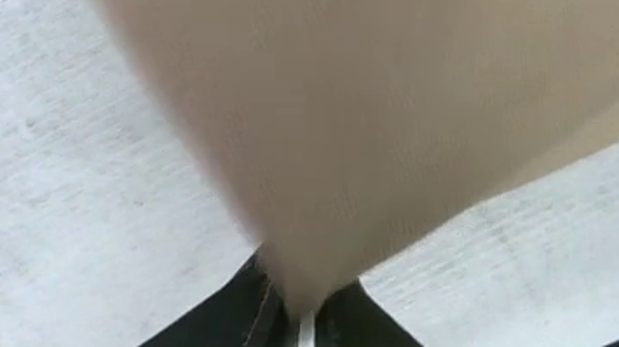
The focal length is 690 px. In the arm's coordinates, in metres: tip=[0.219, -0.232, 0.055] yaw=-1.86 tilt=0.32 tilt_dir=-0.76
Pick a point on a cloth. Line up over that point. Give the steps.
Cloth: at (436, 7)
Going straight down, the gripper lands at: (287, 145)
Gap right in the picture: about 0.037 m
Gap up in the picture: about 0.037 m
Picture right, in the arm's axes = (cos(yaw), sin(yaw)) = (cos(-1.86), sin(-1.86)) = (-0.285, -0.958)
Picture up, in the arm's axes = (-sin(yaw), cos(yaw)) = (0.958, -0.285)
Move = gap right * picture right + gap up * picture up = 0.037 * (-0.285, -0.958) + 0.037 * (0.958, -0.285) = (0.025, -0.046) m
Goal = tip + move = (0.219, -0.232) + (0.025, -0.046) = (0.244, -0.278) m
Distance to move = sqrt(0.025^2 + (-0.046)^2) = 0.052 m
Lined up already (within 0.02 m)? 0.052 >= 0.02, so no
